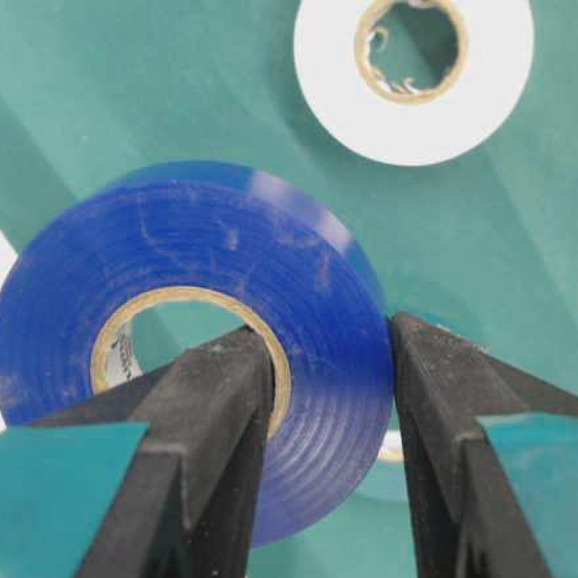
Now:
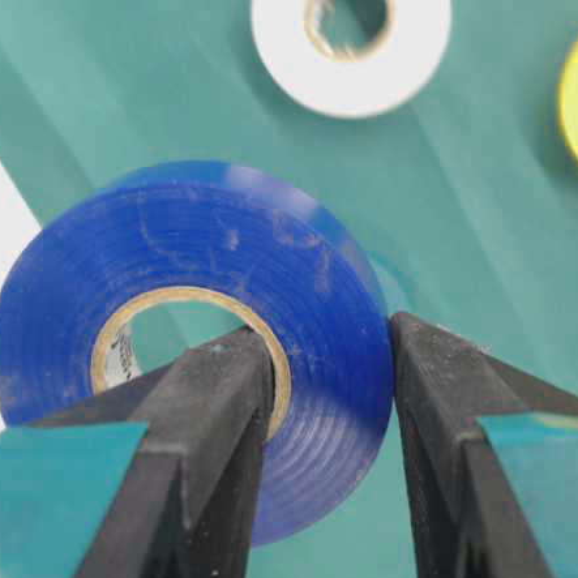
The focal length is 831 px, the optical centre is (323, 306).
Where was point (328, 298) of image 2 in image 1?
moved
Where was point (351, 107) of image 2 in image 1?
[415, 157]
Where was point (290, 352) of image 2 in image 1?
moved
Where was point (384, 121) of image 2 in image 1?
[451, 168]
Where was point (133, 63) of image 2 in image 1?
[153, 106]
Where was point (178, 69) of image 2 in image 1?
[205, 112]
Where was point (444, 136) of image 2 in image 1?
[523, 183]
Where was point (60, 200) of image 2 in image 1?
hidden
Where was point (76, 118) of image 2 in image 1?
[88, 171]
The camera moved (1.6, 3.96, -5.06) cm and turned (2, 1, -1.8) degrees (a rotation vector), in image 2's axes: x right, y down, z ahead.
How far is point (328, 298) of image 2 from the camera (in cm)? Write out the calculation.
Match in image 1: it moved, so can't triangulate
Depth by eye ≈ 13.5 cm
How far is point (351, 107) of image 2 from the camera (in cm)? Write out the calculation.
Match in image 1: (415, 157)
Lens distortion: small
Corrected for the turn = (415, 157) rotated by (-2, -1, 1.8) degrees = (404, 190)
Parallax in y = 190 - 107 = 83 px
Pixels from centre = 190 - 306 = -116 px
Depth = (focal length * move down - pixels from centre * move ahead) / parallax = (831 * 3.96 - (-116) * (-5.06)) / 83 = (3290.76 - 586.96) / 83 = 2703.8 / 83 = 32.6 cm
